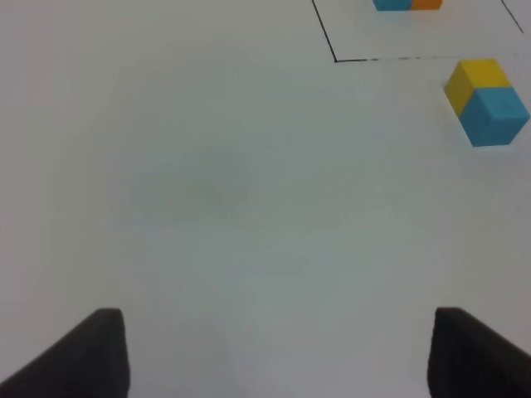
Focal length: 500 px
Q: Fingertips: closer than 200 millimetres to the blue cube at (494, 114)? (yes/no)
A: No.
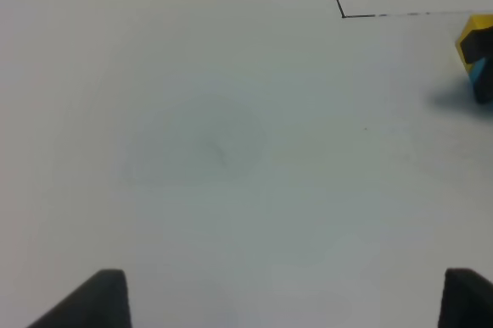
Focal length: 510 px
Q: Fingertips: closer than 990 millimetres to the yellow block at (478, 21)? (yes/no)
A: Yes.
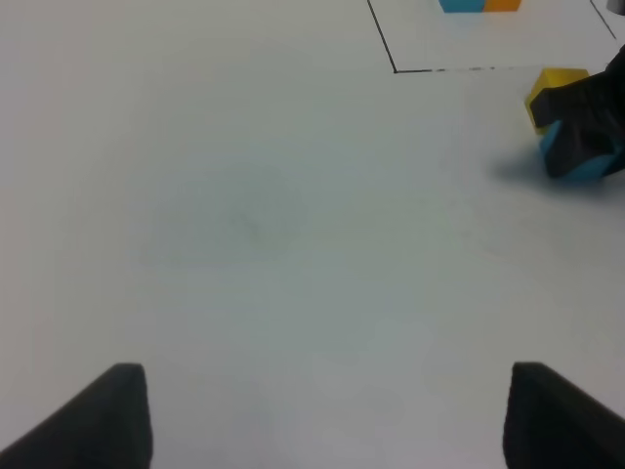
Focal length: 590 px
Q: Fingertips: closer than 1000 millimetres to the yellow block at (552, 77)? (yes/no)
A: Yes.
